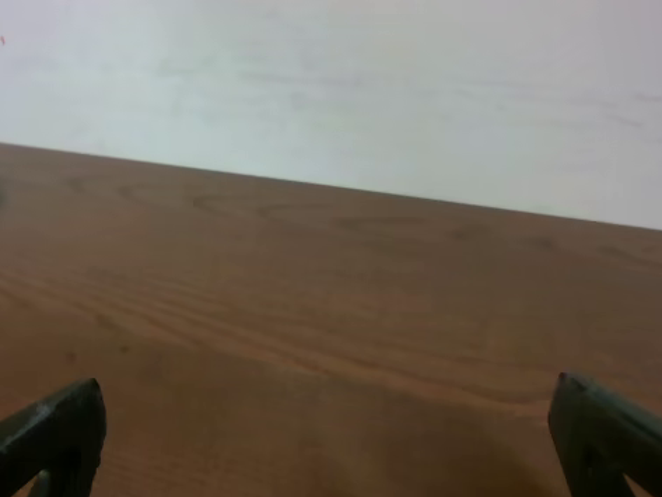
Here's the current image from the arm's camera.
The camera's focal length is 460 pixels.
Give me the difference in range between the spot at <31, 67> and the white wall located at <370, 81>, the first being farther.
0.120 m

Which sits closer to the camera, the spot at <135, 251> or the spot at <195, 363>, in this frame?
the spot at <195, 363>

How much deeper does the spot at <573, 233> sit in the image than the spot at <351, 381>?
0.206 m

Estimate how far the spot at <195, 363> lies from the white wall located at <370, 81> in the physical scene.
0.390 m

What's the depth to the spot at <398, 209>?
0.574 m

